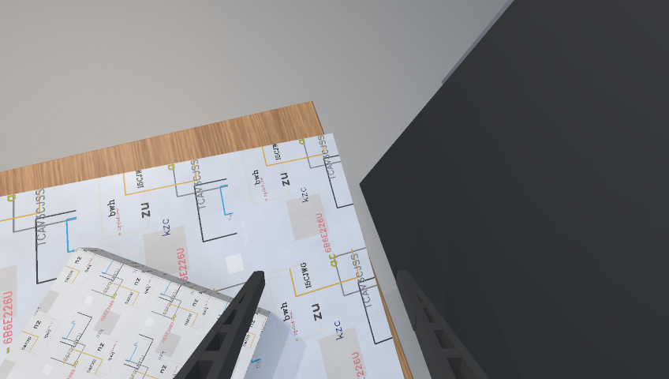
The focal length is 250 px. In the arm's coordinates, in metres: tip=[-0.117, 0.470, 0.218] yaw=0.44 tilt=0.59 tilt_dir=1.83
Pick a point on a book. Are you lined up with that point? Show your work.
Book: at (120, 324)
Going straight down, the gripper lands at: (312, 263)
Gap right in the image ~ -0.179 m
Gap up in the image ~ -0.052 m
Image right, in the arm's axes = (cos(yaw), sin(yaw)) = (cos(0.44), sin(0.44)) = (0.905, 0.426)
Image up, in the arm's axes = (-sin(yaw), cos(yaw)) = (-0.426, 0.905)
Move = gap right * image right + gap up * image up = -0.179 * (0.905, 0.426) + (-0.052) * (-0.426, 0.905) = (-0.140, -0.123) m
New position = tip + move = (-0.117, 0.470) + (-0.140, -0.123) = (-0.257, 0.347) m
Length of the move = sqrt((-0.140)**2 + (-0.123)**2) = 0.186 m
Lined up (within 0.02 m)? 0.186 >= 0.02, so no
